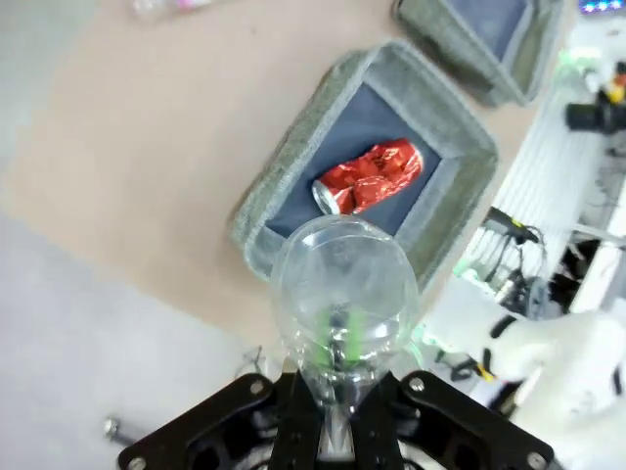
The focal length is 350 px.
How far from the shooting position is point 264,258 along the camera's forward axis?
395mm

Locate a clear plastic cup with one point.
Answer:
(343, 288)

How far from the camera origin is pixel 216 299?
41.6 centimetres

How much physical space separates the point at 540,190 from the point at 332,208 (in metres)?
0.66

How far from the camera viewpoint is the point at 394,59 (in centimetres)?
35.3

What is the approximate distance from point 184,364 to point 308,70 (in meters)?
1.35

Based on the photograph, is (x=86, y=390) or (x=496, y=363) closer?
(x=496, y=363)

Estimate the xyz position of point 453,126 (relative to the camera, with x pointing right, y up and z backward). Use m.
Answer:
(0.177, 0.148, -0.420)

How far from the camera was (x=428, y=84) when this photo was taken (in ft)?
1.21

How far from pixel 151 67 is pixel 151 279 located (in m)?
0.24

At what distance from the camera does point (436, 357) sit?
2.519ft

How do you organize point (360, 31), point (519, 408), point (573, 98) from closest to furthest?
1. point (360, 31)
2. point (519, 408)
3. point (573, 98)

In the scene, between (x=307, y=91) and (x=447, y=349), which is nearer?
(x=307, y=91)

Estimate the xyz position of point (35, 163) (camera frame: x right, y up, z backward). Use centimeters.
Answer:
(-31.2, 8.6, -29.8)

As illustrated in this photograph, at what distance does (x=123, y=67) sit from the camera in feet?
1.01

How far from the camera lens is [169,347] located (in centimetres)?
133.1

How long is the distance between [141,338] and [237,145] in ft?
3.95

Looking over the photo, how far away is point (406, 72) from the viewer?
0.37m
